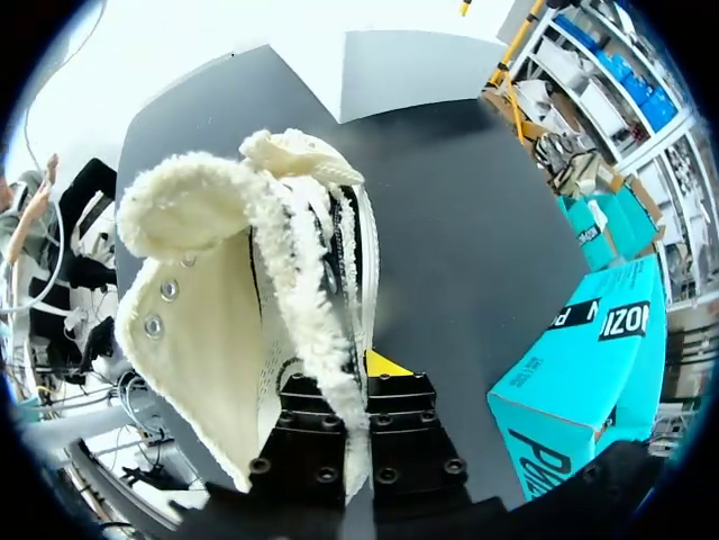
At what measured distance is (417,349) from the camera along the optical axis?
223 millimetres

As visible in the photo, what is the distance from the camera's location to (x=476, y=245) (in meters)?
0.254

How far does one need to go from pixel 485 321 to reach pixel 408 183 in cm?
18.2

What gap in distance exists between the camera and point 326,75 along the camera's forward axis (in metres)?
0.222

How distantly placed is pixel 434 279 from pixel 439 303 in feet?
0.084

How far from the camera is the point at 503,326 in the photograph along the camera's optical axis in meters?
0.236

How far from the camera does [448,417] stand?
8.21 inches

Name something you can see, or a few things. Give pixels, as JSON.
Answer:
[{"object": "shoe", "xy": [225, 315]}]

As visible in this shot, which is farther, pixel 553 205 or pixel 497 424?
pixel 553 205

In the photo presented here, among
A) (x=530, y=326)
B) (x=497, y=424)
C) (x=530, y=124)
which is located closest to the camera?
(x=497, y=424)

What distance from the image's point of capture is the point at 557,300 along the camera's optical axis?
0.251m

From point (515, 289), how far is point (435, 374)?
0.144 metres

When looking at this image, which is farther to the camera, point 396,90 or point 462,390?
point 396,90

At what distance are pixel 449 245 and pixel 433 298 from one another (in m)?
0.063

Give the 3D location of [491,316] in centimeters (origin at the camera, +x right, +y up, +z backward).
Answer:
(15.0, -5.6, -23.7)

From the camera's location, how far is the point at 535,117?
1.282 meters

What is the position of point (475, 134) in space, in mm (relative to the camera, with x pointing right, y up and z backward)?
(182, 210, -299)

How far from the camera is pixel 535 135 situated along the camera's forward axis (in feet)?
3.983
